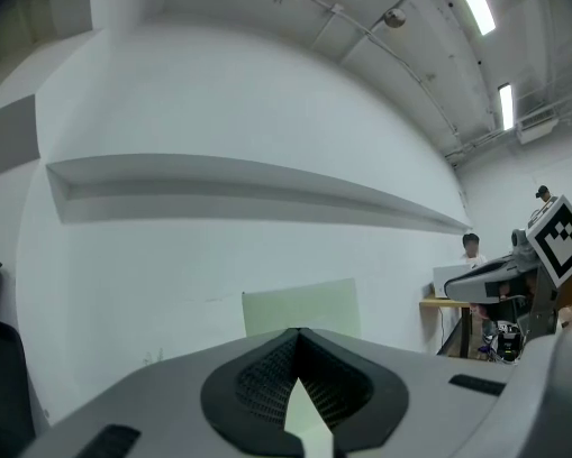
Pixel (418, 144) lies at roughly 1.738m from the camera.
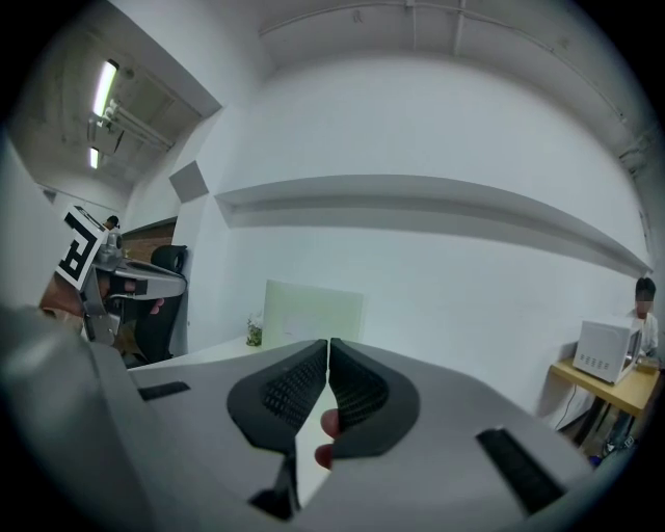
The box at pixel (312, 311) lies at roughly 0.310m from the camera.
